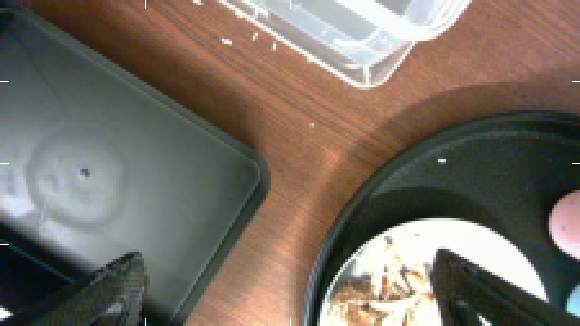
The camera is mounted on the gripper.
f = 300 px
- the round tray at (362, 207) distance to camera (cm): 24.6
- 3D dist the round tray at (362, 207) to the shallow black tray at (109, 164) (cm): 21.4
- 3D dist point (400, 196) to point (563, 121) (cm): 14.1
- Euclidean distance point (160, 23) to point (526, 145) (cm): 32.2
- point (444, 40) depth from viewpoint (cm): 24.7
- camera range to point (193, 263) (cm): 24.7
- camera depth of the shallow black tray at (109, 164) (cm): 24.2
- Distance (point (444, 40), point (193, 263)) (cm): 28.4
